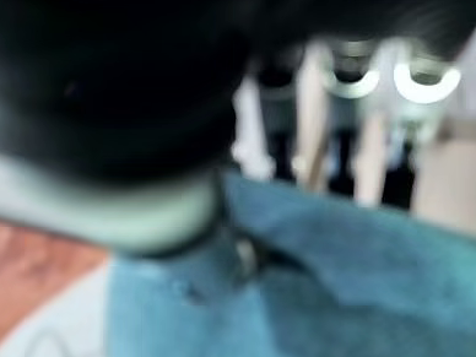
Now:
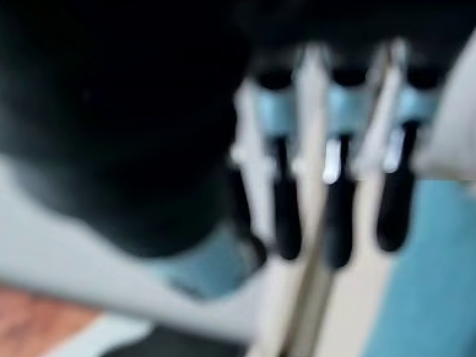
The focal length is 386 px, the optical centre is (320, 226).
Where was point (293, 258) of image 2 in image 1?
[348, 197]
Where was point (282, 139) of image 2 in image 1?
on the gripper
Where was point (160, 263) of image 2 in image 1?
on the gripper
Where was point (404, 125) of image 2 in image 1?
on the gripper
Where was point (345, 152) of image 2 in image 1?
on the gripper
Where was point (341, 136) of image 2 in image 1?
on the gripper
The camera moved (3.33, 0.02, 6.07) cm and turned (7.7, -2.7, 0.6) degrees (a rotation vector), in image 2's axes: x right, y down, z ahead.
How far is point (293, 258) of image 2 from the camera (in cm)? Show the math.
In image 1: (348, 197)
Lens distortion: small
Corrected for the turn = (348, 197) rotated by (-7.7, 2.7, -0.6) degrees = (366, 249)
Disparity in x = 366 - 293 = 73 px
Pixels from centre = 366 - 320 = 46 px
Depth = (focal length * move right - pixels from centre * move ahead) / disparity = (386 * 3.33 - 46 * 6.07) / 73 = (1285.38 - 279.22) / 73 = 1006.16 / 73 = 13.8 cm
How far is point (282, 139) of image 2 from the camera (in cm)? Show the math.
In image 1: it moves with the camera, so can't triangulate
Estimated depth ≈ 12.6 cm
